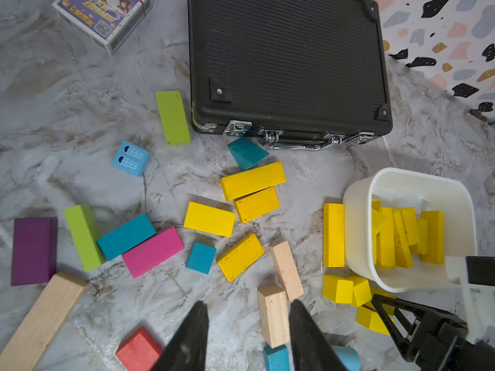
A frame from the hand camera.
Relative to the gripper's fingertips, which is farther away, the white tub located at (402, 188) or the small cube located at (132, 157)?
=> white tub
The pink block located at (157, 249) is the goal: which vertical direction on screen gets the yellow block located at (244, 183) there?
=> down
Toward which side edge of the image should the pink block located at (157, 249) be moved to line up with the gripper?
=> right
